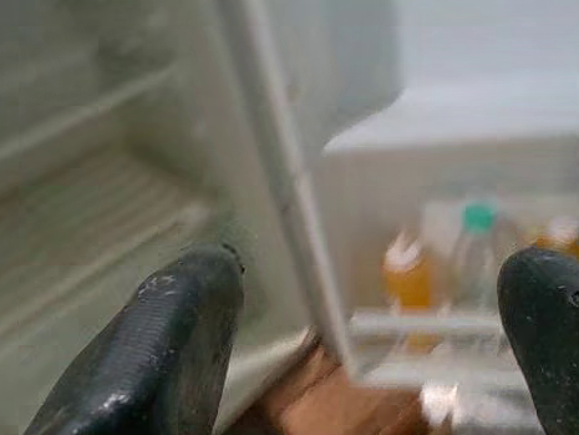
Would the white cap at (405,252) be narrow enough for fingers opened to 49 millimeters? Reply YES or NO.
YES
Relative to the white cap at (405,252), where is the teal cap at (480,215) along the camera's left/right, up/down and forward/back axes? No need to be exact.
right: 69 millimeters; up: 38 millimeters; back: 47 millimeters
